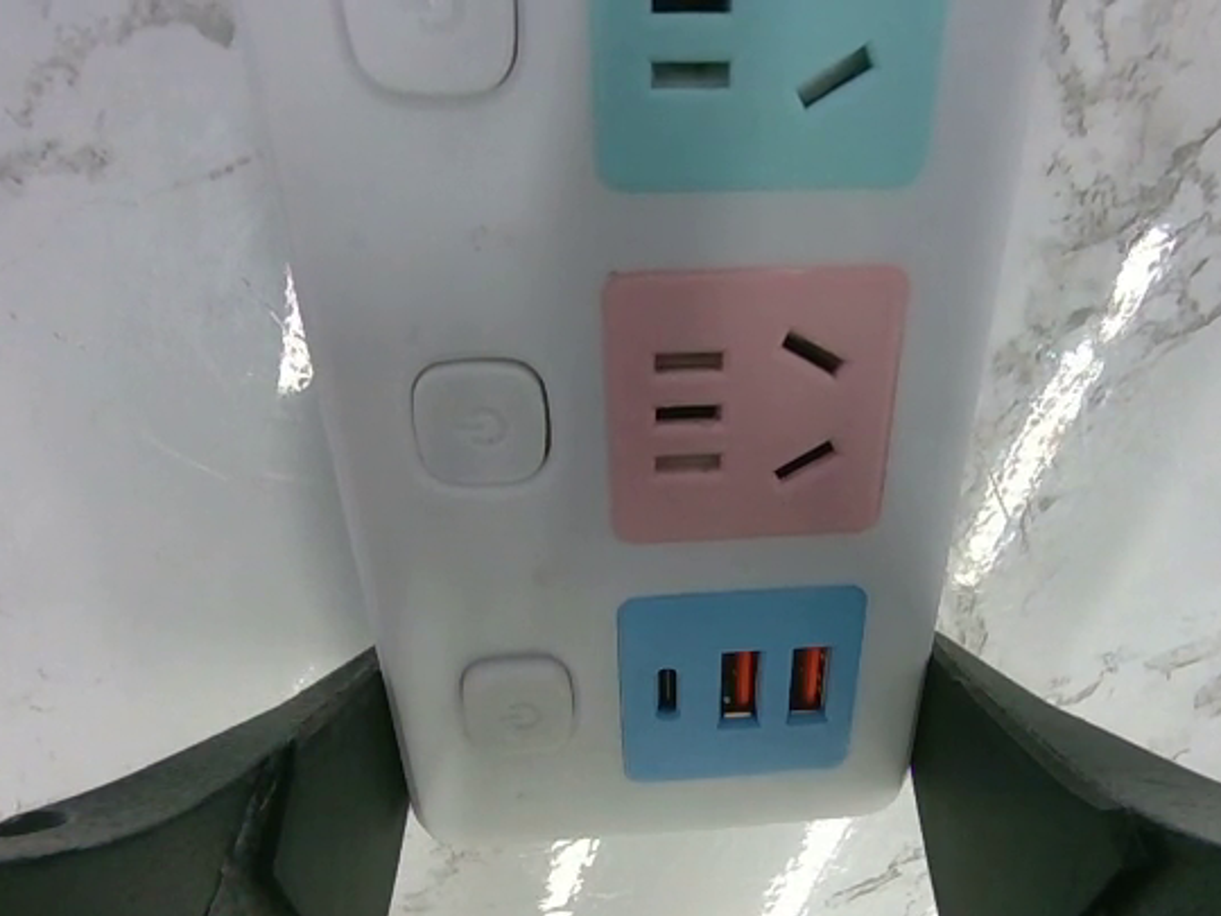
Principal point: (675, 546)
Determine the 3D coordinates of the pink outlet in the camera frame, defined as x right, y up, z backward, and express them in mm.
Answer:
(8, 19, -98)
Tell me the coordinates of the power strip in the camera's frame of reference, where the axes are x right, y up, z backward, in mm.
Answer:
(-3, 29, -90)
